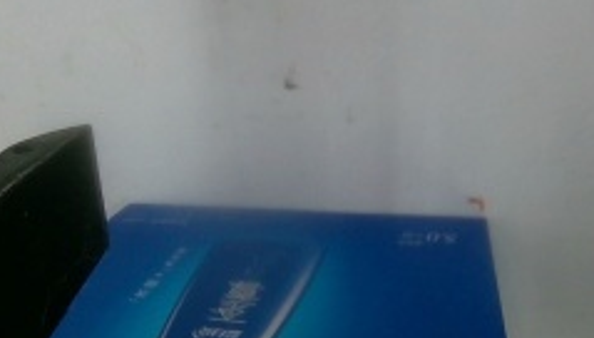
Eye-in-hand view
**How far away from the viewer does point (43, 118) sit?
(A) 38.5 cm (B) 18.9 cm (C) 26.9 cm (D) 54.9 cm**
A

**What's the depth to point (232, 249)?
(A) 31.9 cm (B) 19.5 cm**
A

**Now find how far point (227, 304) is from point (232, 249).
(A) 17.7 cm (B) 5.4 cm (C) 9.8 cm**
B

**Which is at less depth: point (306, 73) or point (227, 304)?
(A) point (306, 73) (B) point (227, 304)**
B

